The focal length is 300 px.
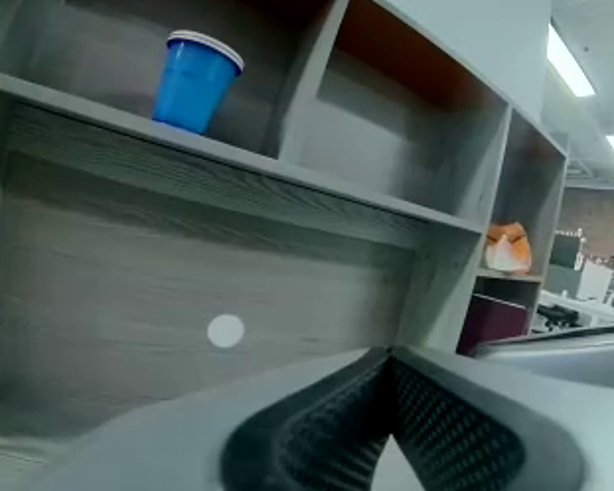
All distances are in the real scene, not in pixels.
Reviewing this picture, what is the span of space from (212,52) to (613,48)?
9.765 feet

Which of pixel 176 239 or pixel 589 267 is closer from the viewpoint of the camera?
pixel 176 239

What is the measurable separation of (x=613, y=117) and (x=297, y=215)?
396.1cm

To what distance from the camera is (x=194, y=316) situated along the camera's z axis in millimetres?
394

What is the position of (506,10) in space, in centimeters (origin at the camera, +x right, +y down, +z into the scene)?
(44.9, -56.2, 47.2)

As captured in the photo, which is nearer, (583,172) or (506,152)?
(506,152)

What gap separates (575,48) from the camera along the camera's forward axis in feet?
4.870

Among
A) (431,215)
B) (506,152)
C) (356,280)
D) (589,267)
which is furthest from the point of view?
(589,267)

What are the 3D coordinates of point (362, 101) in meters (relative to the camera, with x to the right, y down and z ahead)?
(0.077, -0.218, 0.412)

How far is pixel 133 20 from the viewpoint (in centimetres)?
28.5

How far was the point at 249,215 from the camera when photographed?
38.9 cm

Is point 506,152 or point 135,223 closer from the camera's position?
point 135,223

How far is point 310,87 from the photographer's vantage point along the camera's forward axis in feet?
0.841

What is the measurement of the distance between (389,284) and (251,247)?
24.6 cm

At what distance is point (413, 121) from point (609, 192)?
5447mm

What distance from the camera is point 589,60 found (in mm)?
1509

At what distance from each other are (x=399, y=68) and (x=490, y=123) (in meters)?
0.172

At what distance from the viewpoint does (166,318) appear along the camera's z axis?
0.381m

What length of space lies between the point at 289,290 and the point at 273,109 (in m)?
0.252

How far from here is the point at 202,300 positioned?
393 millimetres

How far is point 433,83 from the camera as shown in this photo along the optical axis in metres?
0.387

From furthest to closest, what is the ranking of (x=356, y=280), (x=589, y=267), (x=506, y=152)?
(x=589, y=267)
(x=506, y=152)
(x=356, y=280)

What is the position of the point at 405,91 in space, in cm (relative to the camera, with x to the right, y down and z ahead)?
(15.6, -25.7, 43.4)
